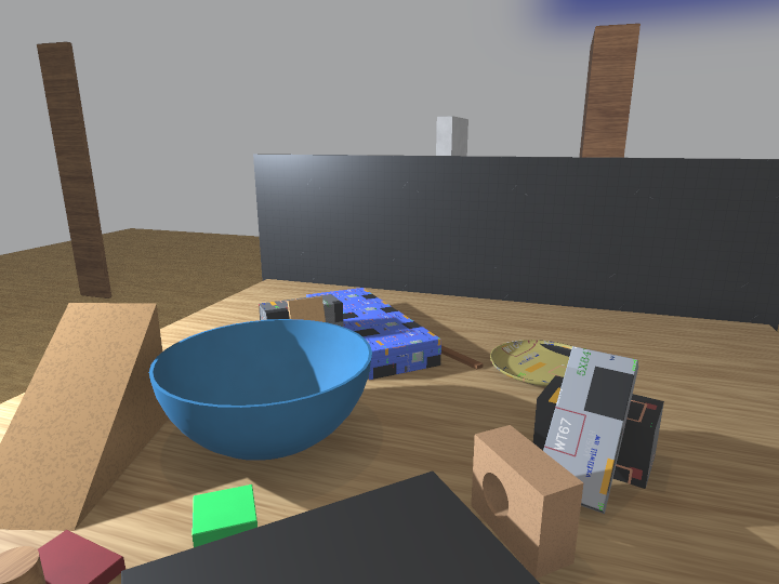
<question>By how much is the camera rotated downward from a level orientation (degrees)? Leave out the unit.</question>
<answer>16</answer>
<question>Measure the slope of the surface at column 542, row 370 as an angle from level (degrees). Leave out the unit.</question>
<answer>0</answer>
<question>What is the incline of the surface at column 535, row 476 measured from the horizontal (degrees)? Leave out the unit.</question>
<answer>0</answer>
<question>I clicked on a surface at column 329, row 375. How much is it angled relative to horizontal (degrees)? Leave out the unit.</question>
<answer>54</answer>
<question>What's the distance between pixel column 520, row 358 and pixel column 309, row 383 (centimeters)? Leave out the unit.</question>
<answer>28</answer>
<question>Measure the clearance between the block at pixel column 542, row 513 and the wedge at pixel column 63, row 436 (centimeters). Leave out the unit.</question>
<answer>29</answer>
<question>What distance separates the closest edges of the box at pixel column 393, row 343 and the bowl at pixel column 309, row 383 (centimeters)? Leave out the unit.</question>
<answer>6</answer>
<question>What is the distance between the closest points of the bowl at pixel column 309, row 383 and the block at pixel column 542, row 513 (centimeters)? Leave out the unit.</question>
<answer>11</answer>
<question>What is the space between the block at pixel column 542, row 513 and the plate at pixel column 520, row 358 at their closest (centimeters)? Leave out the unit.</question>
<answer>19</answer>
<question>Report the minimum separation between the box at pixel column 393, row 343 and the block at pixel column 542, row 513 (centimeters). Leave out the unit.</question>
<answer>24</answer>
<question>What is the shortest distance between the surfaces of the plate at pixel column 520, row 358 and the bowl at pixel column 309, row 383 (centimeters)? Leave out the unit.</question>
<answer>19</answer>
